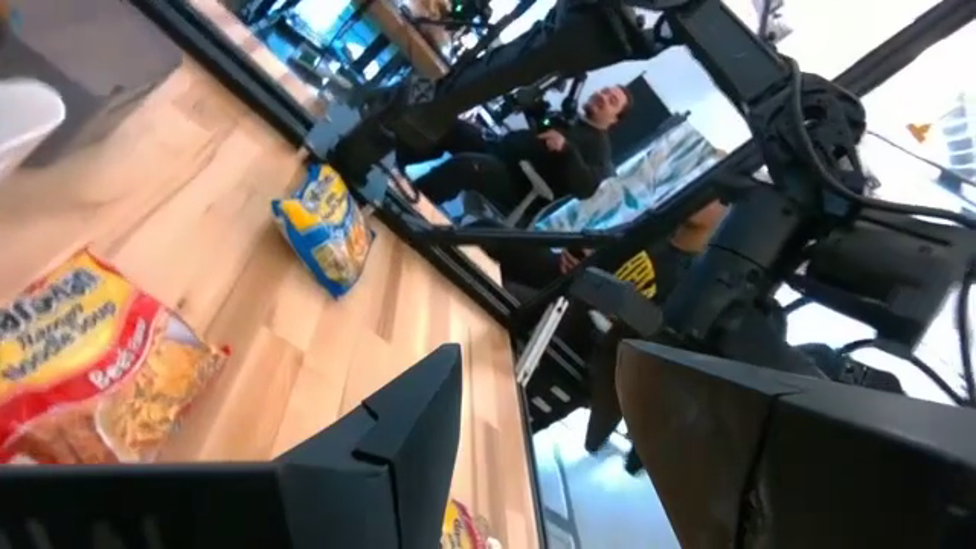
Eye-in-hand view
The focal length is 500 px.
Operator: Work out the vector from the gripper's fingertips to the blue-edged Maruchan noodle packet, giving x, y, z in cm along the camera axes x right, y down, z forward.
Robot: (-18.1, -7.9, 38.1)
